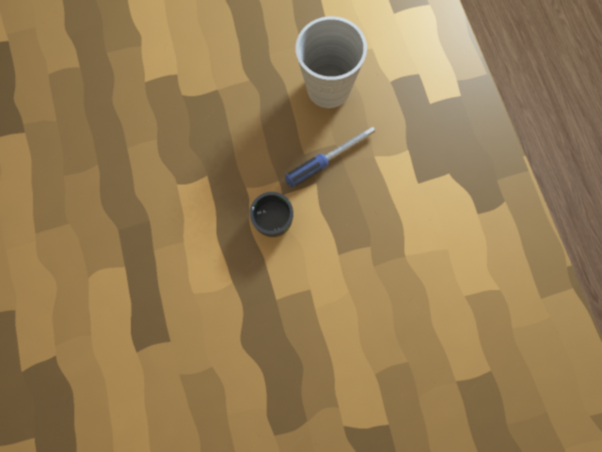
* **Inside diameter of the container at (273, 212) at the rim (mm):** 37
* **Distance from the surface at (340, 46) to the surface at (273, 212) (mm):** 183
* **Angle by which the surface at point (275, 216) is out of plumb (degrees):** 90
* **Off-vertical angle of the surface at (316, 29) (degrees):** 8
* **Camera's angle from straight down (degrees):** 14
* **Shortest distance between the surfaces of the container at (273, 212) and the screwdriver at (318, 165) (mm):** 16
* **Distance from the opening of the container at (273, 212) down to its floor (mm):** 19
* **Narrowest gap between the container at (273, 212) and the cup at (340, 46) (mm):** 109
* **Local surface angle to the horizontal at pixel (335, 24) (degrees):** 82
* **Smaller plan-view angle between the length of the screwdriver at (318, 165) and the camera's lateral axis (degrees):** 33
